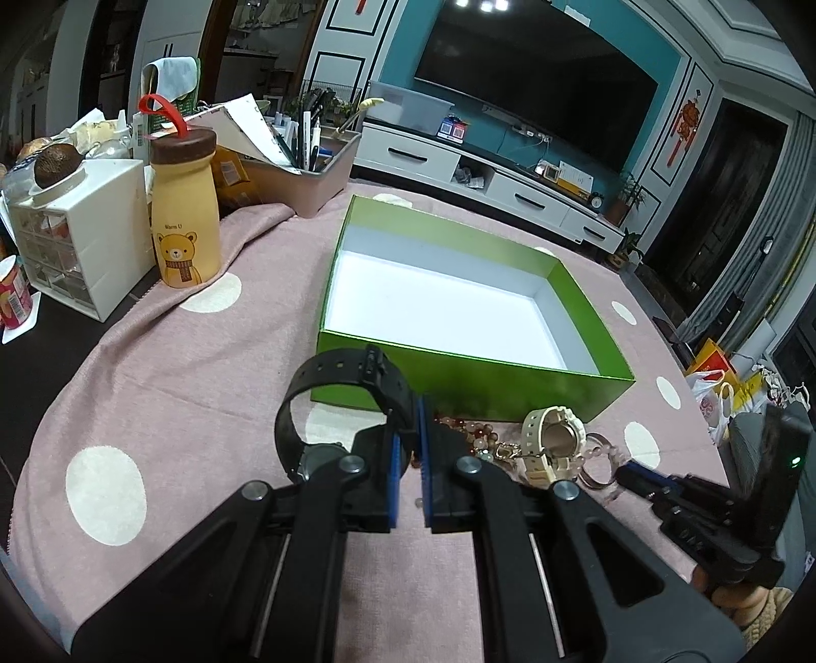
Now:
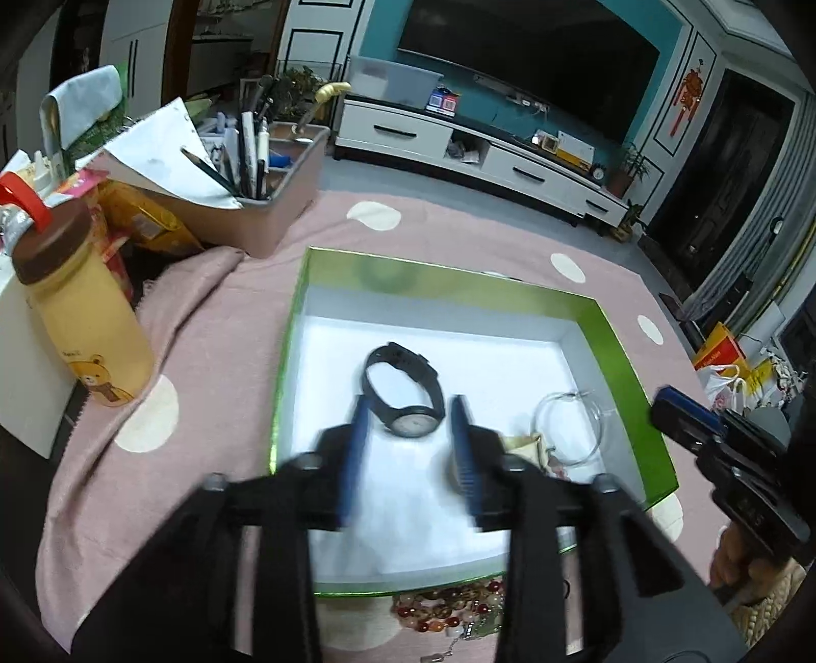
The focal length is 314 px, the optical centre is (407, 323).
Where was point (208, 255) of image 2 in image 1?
[269, 205]
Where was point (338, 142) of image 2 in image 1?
[355, 161]
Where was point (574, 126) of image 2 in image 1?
[575, 157]
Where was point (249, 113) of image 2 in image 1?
[307, 112]
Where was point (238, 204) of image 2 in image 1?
[298, 172]
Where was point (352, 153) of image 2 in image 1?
[366, 173]
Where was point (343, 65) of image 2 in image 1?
[363, 89]
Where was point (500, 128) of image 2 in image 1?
[505, 156]
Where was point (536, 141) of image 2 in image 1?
[538, 170]
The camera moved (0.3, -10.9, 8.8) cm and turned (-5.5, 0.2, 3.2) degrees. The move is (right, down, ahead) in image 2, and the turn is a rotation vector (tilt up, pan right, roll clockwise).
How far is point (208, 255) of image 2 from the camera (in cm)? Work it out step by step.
Match in image 1: (269, 205)
Lens distortion: too large to triangulate
Estimated depth: about 24.7 cm
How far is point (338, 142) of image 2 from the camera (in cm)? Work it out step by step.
Match in image 1: (355, 161)
Lens distortion: too large to triangulate
Estimated depth: about 149.0 cm
